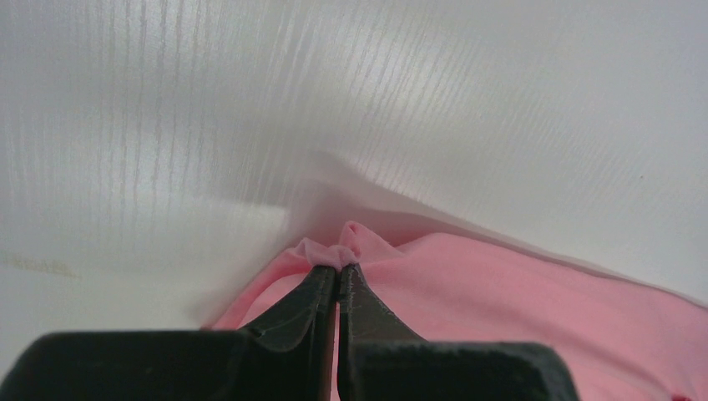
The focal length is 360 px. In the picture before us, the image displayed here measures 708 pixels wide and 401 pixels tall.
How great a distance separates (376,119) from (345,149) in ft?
0.06

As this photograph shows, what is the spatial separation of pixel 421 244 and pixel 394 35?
3.85 inches

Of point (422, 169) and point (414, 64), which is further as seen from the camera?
point (422, 169)

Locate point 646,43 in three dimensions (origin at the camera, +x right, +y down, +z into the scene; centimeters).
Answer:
(12.8, -7.2, 15.8)

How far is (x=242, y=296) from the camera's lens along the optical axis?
0.18 meters

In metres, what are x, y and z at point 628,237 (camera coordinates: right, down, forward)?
(0.164, 0.021, 0.216)

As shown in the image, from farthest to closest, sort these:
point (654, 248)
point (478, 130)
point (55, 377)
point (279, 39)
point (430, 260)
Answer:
1. point (654, 248)
2. point (430, 260)
3. point (478, 130)
4. point (279, 39)
5. point (55, 377)

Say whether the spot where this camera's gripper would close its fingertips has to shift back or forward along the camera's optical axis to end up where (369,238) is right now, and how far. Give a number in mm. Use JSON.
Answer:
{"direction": "forward", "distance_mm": 22}

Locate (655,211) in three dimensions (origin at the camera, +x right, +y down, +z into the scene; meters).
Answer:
(0.176, 0.005, 0.210)

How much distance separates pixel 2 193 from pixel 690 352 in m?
0.43

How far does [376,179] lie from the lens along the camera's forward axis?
0.17m

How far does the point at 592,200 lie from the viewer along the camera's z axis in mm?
196

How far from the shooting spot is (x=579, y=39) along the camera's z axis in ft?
0.50

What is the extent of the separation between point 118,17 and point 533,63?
159 mm

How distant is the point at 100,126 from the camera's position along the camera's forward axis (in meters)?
0.13

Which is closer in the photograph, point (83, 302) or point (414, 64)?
point (414, 64)

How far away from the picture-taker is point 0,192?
0.448 feet

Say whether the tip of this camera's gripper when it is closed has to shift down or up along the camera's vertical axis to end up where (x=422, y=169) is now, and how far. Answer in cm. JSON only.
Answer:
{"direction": "up", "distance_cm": 4.0}

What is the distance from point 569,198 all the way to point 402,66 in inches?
4.72

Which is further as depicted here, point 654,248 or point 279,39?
point 654,248

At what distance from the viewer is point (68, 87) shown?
0.12m

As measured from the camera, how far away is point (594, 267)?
0.22 meters

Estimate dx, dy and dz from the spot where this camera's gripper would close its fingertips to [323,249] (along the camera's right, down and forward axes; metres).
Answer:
(-0.009, -0.003, 0.020)

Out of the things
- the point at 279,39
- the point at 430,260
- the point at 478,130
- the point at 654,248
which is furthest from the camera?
the point at 654,248

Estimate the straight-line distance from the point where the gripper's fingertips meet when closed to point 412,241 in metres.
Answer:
0.05

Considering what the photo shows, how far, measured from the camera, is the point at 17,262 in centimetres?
15.0

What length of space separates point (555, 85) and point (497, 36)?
0.127 feet
